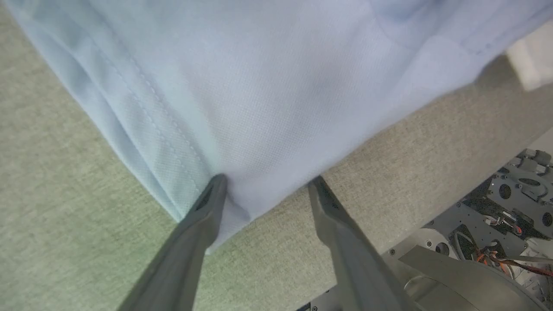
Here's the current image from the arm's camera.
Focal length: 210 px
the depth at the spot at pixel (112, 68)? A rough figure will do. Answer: Roughly 3 inches.
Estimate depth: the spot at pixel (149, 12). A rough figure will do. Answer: Roughly 3 inches.
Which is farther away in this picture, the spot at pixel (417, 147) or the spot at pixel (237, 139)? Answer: The spot at pixel (417, 147).
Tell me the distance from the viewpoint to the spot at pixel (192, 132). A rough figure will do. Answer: Roughly 3 inches.
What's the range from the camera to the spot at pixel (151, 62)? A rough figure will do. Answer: Roughly 3 inches.
